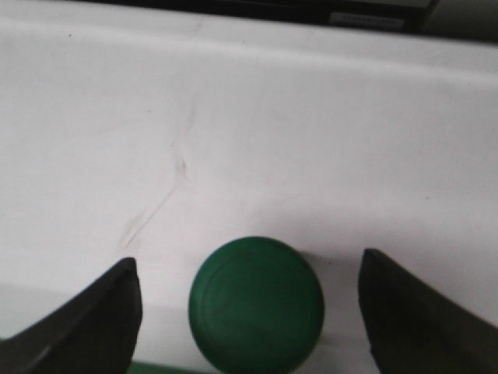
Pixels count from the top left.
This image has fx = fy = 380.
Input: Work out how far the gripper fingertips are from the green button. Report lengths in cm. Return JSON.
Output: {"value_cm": 1.5}
